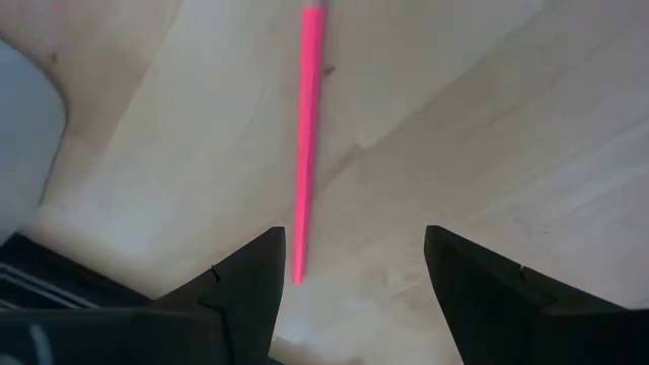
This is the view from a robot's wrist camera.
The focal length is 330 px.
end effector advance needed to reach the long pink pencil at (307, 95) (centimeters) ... 4.7
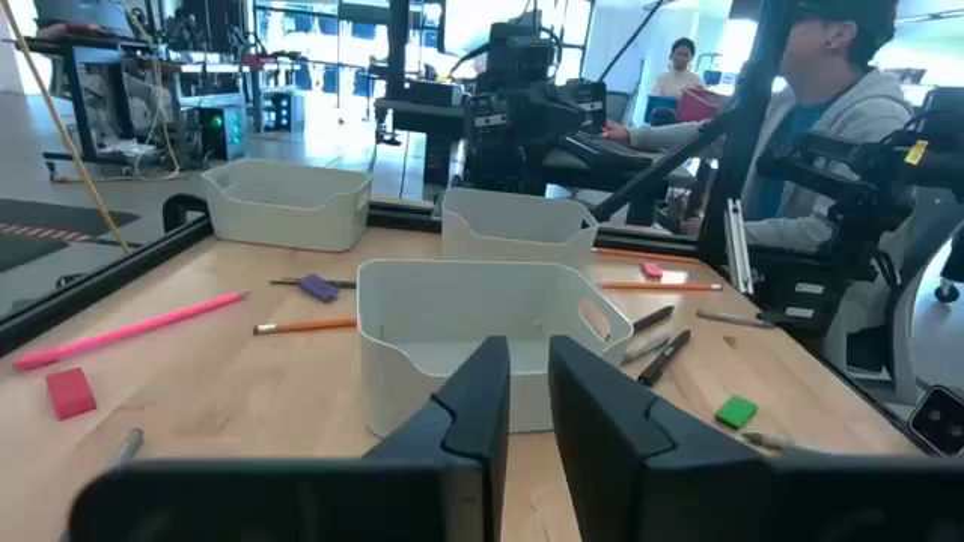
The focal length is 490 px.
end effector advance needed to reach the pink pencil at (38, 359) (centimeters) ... 21.8
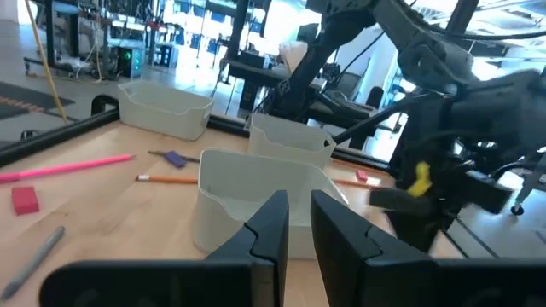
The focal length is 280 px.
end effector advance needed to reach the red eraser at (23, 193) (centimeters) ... 19.8
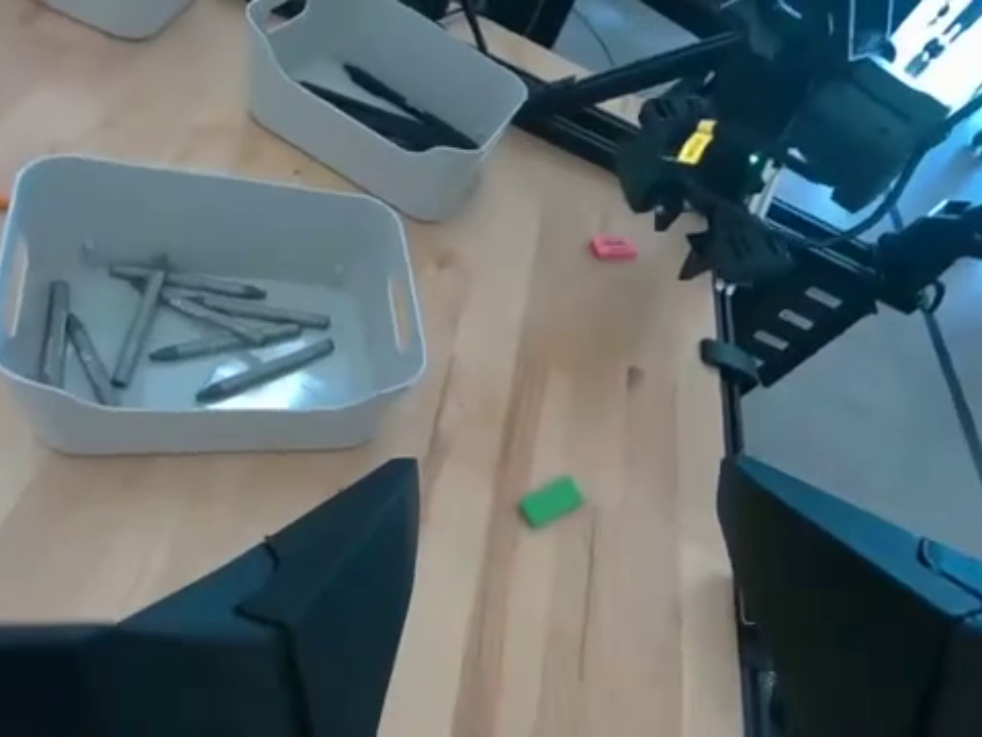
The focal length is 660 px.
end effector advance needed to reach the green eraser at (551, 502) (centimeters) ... 27.8
